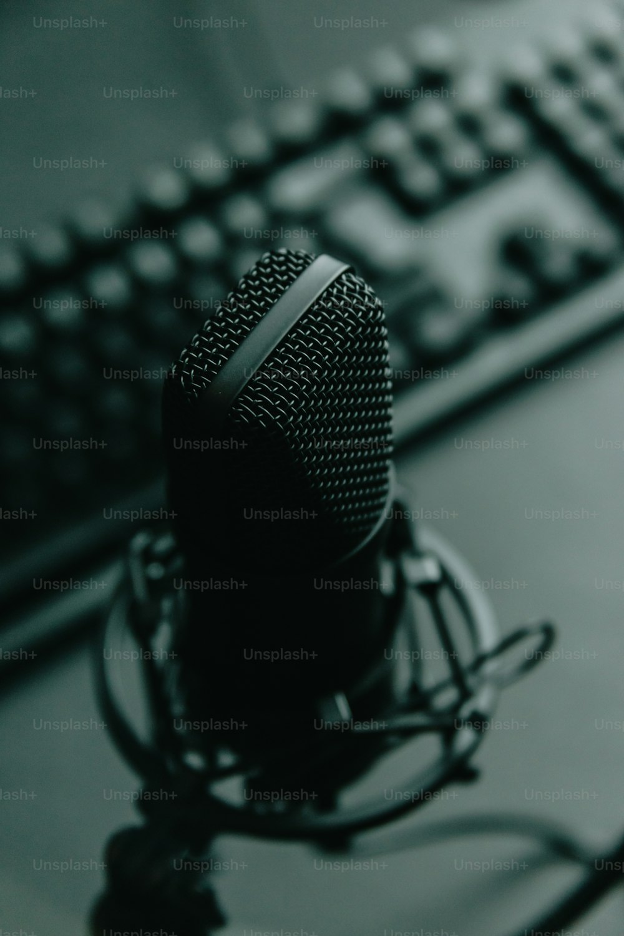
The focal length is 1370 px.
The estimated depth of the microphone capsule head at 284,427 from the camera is 12.1 in.
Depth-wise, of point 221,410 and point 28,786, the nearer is point 221,410.
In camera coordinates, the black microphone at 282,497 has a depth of 12.6 in.
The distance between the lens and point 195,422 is 12.3 in.
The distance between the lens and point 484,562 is 18.5 in.
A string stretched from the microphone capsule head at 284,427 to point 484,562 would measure 7.0 in.
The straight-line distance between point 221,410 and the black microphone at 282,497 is 1.1 in.
